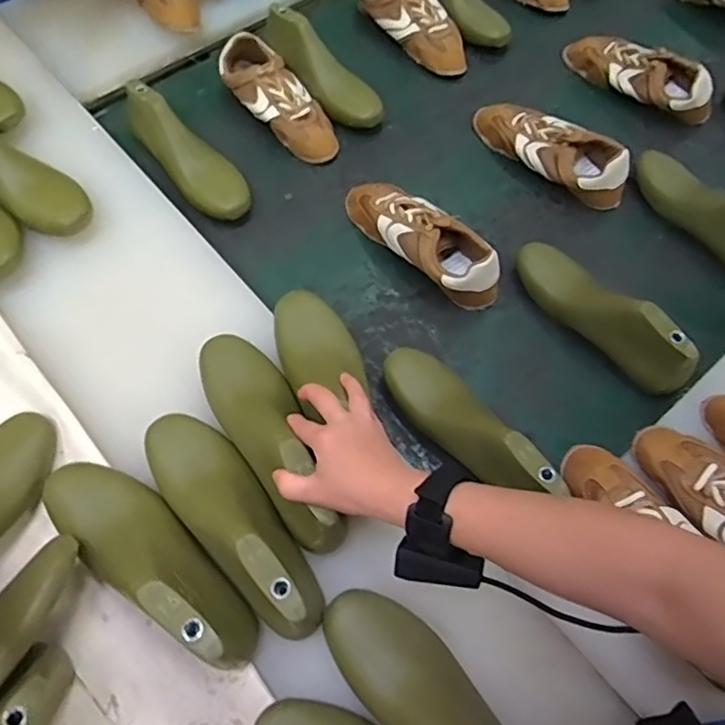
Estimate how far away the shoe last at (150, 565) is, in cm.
50.6
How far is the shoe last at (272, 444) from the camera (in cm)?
55.5
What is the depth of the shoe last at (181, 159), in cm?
77.4
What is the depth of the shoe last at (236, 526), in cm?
52.8
